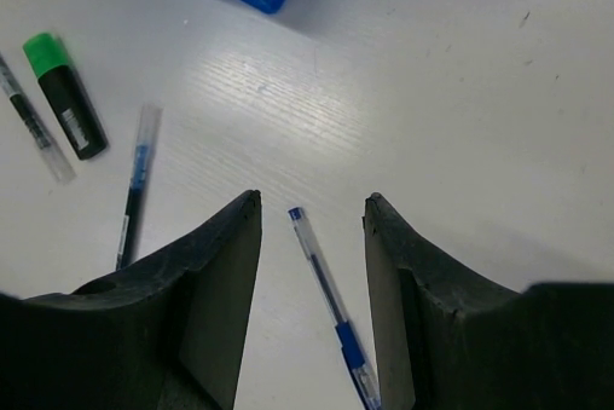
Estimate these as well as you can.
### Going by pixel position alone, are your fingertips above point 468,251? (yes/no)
Yes.

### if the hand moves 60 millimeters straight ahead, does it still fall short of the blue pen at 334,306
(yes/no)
No.

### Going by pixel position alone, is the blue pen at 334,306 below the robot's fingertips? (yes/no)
Yes.

